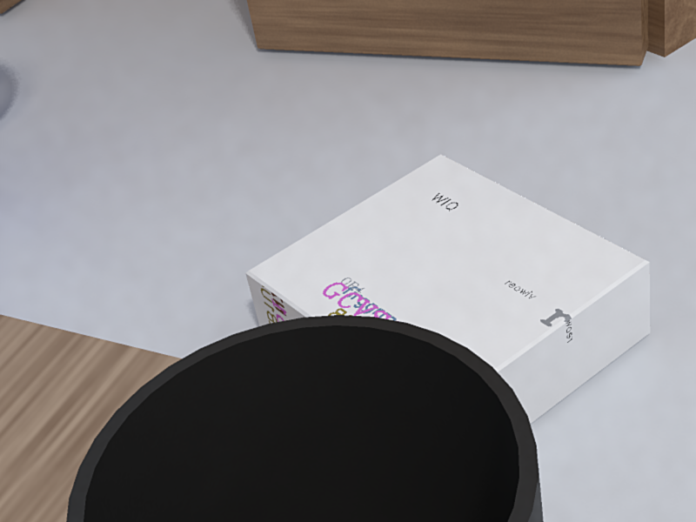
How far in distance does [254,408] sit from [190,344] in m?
0.136

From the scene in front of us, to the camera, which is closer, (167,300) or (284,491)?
(284,491)

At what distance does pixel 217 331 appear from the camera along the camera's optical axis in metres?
0.381

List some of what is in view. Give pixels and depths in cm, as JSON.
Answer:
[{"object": "box", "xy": [470, 278], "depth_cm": 33.9}]

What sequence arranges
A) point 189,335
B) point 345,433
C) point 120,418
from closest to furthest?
point 120,418 → point 345,433 → point 189,335

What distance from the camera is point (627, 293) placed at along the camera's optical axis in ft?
1.094

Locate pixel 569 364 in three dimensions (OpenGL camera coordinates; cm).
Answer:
(5.9, -2.8, -33.0)

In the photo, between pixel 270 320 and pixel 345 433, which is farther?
pixel 270 320

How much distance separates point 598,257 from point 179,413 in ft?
0.479

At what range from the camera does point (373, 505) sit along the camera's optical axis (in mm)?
267

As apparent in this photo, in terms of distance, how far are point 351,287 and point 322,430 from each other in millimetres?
95

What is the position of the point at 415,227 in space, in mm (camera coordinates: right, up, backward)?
(20, 10, -361)

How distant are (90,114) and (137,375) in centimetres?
16.6

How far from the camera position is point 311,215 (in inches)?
16.62

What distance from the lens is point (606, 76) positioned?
18.20 inches

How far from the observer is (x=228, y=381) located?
0.240m

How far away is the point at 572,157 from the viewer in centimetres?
42.4

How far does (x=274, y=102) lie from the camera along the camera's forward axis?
0.486 m
